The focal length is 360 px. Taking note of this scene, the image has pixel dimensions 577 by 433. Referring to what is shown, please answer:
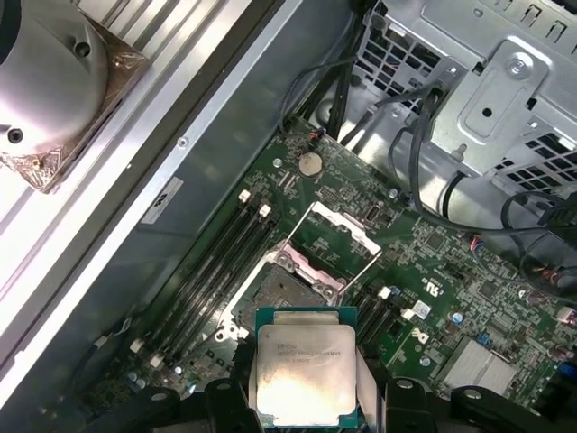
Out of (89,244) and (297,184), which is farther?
(297,184)

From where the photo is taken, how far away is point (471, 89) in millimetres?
224

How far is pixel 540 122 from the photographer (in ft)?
0.745

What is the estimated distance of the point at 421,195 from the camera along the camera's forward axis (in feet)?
1.038

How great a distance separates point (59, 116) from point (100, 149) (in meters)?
0.045

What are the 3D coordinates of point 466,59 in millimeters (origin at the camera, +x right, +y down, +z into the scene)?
(116, -103, 228)

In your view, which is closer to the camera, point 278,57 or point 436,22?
point 278,57

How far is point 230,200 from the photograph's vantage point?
0.304m

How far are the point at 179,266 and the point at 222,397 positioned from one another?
21.2 centimetres

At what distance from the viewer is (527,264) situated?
11.56 inches

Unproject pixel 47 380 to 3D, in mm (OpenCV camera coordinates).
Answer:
(-144, 96, 213)

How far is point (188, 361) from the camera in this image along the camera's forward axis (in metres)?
0.296

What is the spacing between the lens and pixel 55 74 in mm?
277

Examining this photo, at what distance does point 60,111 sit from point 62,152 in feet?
0.145

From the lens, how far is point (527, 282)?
11.45 inches

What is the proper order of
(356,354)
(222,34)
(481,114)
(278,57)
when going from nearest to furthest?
(356,354) < (278,57) < (481,114) < (222,34)

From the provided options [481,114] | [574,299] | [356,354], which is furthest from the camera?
[574,299]

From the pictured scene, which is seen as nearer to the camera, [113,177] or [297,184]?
[297,184]

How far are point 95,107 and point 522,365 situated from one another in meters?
0.430

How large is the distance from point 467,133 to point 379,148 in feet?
0.338

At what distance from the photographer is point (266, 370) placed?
0.154 m

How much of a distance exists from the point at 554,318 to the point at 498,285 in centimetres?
5.3

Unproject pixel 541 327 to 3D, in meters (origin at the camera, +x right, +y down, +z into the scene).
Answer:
(0.211, 0.088, 0.292)
